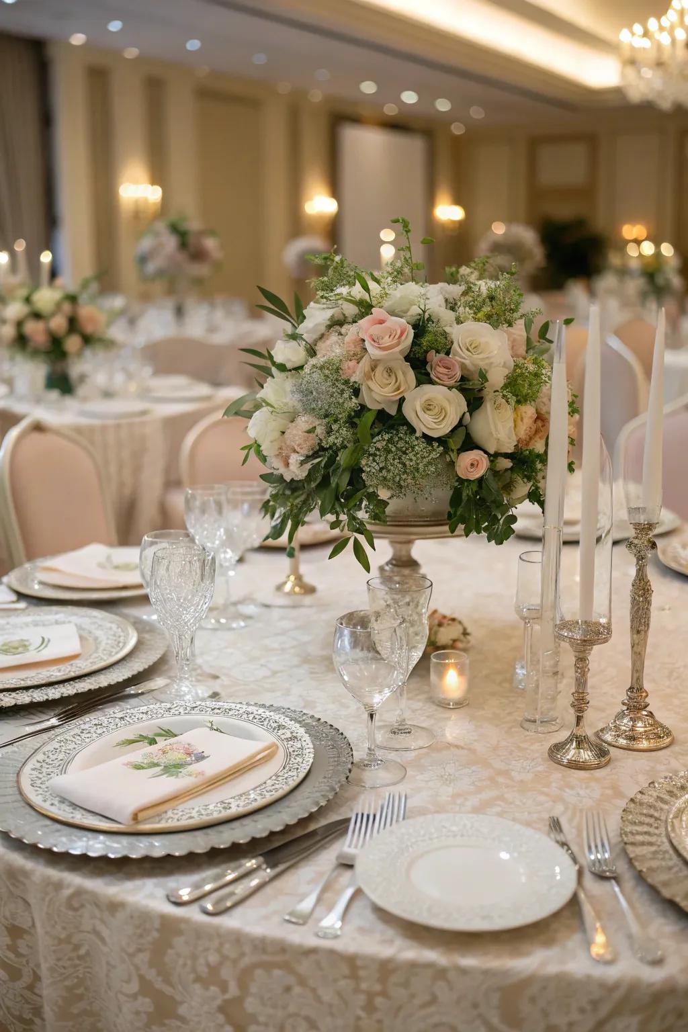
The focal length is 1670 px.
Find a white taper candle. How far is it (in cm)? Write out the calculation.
Location: (591, 469)
Edge pixels: (585, 617), (594, 304)
Size in the image = √((594 − 585)² + (617 − 304)²) = 313 px
Real size ≈ 31.7 cm
Distance = focal length × real size ÷ size in the image = 1670 × 31.7 ÷ 313 = 169.1 cm
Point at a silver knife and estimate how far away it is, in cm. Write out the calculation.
Location: (260, 865)
Edge pixels: (171, 902), (347, 826)
Size in the image = √((347 − 171)² + (902 − 826)²) = 192 px
Real size ≈ 17.6 cm
Distance = focal length × real size ÷ size in the image = 1670 × 17.6 ÷ 192 = 153.1 cm
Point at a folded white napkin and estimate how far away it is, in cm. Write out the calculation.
Location: (161, 775)
Edge pixels: (58, 793), (277, 744)
Size in the image = √((277 − 58)² + (793 − 744)²) = 224 px
Real size ≈ 22.1 cm
Distance = focal length × real size ÷ size in the image = 1670 × 22.1 ÷ 224 = 164.8 cm
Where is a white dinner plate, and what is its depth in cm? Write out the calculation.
Location: (165, 727)
Edge pixels: (19, 773), (312, 756)
Size in the image = √((312 − 19)² + (773 − 756)²) = 293 px
Real size ≈ 30.0 cm
Distance = focal length × real size ÷ size in the image = 1670 × 30.0 ÷ 293 = 171.0 cm
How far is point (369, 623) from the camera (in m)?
1.724
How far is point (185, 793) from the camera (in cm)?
162.6
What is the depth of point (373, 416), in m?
1.931
